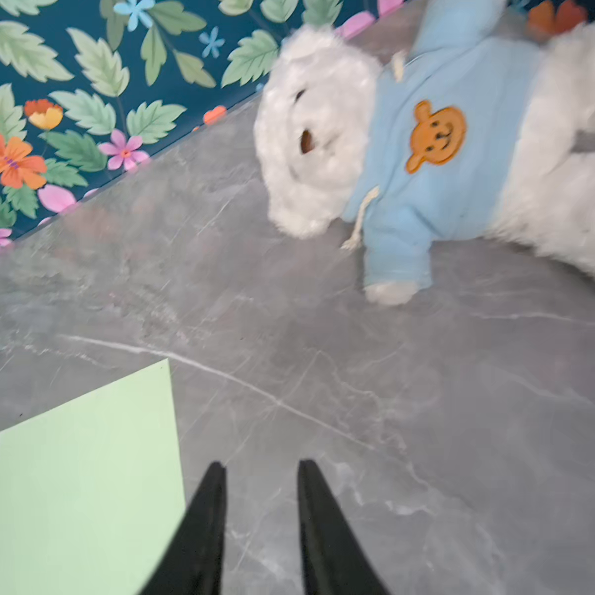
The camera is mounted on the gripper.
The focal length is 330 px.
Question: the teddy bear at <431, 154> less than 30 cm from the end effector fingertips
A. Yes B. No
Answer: A.

